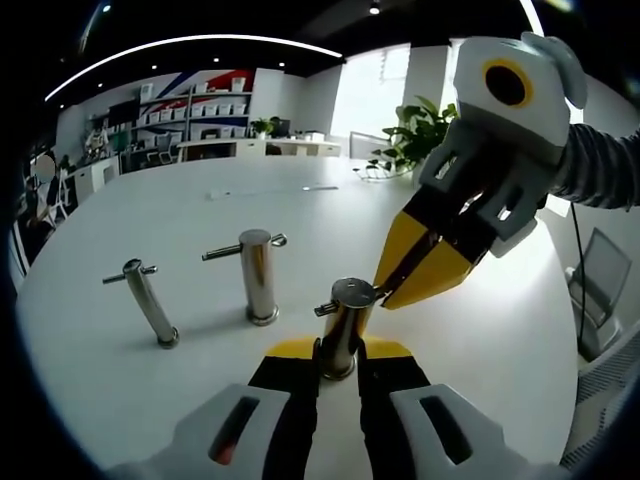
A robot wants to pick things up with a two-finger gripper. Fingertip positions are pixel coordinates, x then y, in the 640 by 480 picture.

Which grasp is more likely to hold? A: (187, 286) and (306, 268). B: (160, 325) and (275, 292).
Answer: A

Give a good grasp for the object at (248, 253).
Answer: [[234, 270], [277, 291]]

